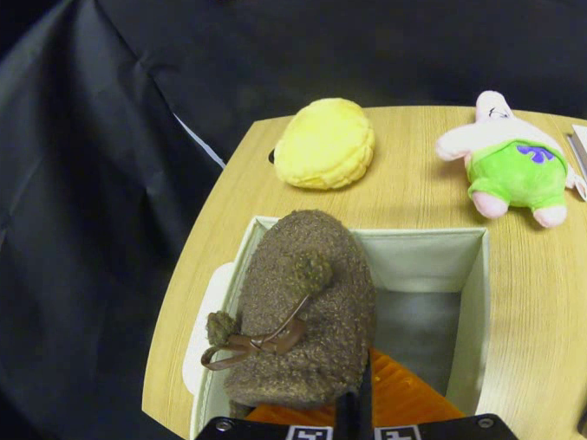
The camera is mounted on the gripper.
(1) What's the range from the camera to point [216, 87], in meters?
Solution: I'd say 0.723 meters.
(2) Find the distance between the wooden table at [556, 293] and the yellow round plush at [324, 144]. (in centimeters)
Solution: I'd say 38.0 centimeters.
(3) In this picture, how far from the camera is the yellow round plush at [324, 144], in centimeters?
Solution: I'd say 37.7 centimeters.
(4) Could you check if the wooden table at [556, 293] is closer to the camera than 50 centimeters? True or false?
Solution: true
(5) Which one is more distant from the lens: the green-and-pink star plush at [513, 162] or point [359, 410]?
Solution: Looks like the green-and-pink star plush at [513, 162].
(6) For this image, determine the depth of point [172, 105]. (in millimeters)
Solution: That's 820 millimeters.
